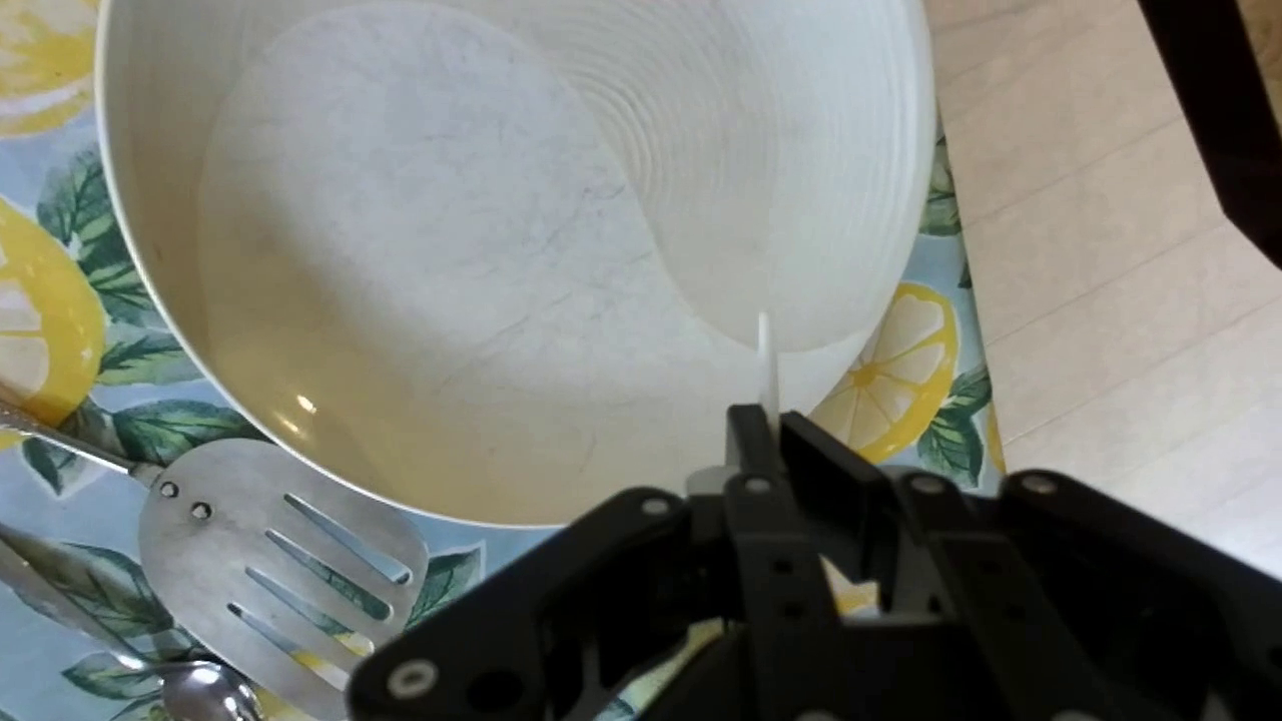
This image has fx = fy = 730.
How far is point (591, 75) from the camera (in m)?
0.212
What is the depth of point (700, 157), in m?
0.229
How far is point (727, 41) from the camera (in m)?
0.217
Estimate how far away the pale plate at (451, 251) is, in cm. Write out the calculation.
Real size ≈ 21.5 cm
Opposite edges: (136, 262), (906, 262)
Size in the image = 906 - 136 = 770 px
Distance = focal length · real size / size in the image = 730 · 21.5 / 770 = 20.4 cm
